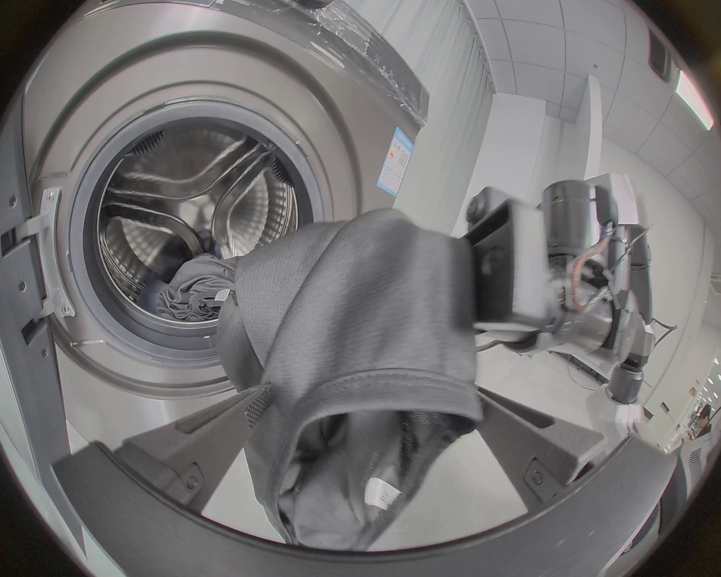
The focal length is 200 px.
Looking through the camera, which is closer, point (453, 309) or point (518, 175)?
point (453, 309)

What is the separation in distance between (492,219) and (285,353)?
0.114 meters

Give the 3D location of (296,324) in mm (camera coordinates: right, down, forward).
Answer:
(-28, 17, 87)

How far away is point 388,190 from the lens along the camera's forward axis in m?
0.328

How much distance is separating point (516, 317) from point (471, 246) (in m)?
0.049

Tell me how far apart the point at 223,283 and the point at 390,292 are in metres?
0.344

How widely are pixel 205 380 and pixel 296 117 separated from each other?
381mm

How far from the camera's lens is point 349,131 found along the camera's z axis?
22.0cm

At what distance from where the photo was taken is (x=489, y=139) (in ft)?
5.861

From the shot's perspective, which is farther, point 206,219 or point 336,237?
point 206,219

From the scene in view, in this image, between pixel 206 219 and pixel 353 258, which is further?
pixel 206 219

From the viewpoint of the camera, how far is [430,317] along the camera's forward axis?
0.075m

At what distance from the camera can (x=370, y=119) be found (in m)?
0.226

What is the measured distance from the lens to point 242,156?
14.10 inches

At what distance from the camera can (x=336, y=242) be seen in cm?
8.9

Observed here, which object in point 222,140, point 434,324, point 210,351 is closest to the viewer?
point 434,324

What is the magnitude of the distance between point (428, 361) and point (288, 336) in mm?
63

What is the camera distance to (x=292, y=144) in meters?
0.186

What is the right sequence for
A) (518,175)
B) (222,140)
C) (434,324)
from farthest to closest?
(518,175), (222,140), (434,324)

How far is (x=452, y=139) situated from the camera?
1359 millimetres

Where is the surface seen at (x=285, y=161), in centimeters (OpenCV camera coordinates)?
(-8.9, -15.3, 20.2)

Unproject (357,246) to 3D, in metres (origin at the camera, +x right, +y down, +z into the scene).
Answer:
(0.000, -0.019, 0.088)

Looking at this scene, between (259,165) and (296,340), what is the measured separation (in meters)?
0.504
